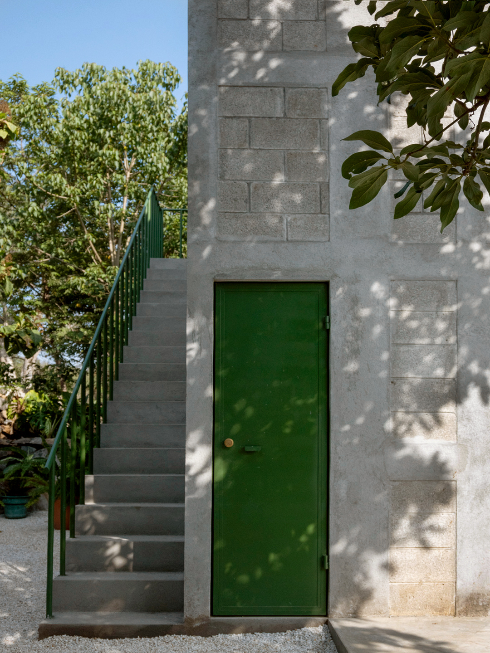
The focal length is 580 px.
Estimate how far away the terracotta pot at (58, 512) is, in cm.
698.8
